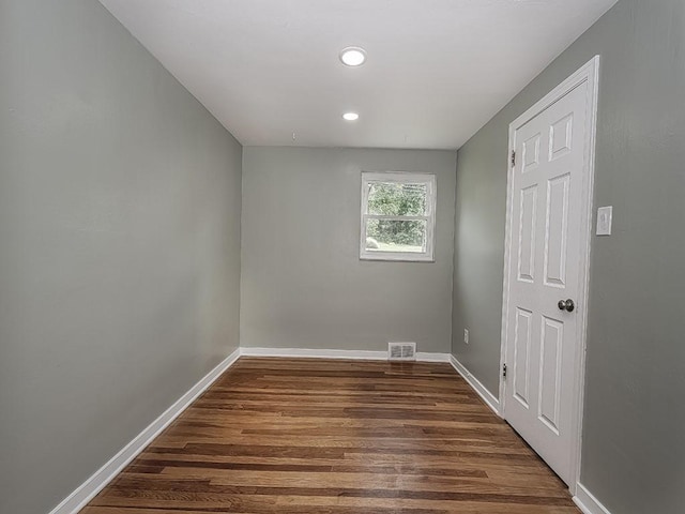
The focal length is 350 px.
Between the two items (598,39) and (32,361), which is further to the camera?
(598,39)

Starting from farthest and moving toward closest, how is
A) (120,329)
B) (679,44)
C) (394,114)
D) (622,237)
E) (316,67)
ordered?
1. (394,114)
2. (316,67)
3. (120,329)
4. (622,237)
5. (679,44)

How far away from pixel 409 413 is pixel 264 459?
1.13 meters

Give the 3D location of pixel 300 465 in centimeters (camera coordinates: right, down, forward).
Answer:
(-24, 116, 195)

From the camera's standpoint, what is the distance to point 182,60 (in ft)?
7.02

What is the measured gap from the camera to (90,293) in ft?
5.33

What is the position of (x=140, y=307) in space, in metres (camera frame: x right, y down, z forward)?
(-1.17, 0.29, 2.03)

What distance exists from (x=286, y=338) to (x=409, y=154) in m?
2.48

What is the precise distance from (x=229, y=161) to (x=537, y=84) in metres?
2.71

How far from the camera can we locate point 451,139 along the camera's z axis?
138 inches

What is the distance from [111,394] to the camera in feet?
5.88

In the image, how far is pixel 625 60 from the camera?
1485 millimetres

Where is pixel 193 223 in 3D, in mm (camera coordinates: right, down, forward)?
(-1156, -261, 2705)

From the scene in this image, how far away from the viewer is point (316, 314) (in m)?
3.92

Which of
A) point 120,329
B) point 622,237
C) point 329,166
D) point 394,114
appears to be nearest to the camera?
point 622,237

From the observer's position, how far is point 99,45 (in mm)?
1653

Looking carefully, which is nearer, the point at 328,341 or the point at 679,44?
the point at 679,44

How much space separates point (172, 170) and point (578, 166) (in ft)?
7.96

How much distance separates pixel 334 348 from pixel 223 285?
4.64 feet

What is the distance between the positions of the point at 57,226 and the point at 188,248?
1.22 m

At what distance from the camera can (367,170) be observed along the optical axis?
3.88m

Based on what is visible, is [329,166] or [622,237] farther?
[329,166]

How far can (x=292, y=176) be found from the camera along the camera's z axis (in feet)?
12.8
